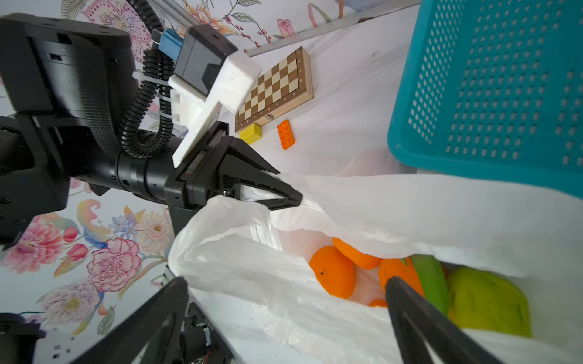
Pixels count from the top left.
If someone said the orange block at x=286, y=134 is nearer the camera than the green fruit at x=485, y=299, would they be right or wrong?
wrong
Which edge of the photo, right or left, is the green fruit at x=485, y=299 farther from?
left
To open up the sideways distance to the green fruit at x=485, y=299, should the arm shift right or left as seen by the wrist camera?
left
For the part of the teal basket at x=489, y=94 to be deleted by the crop, which half of the frame should be trimmed off, left or right?
right
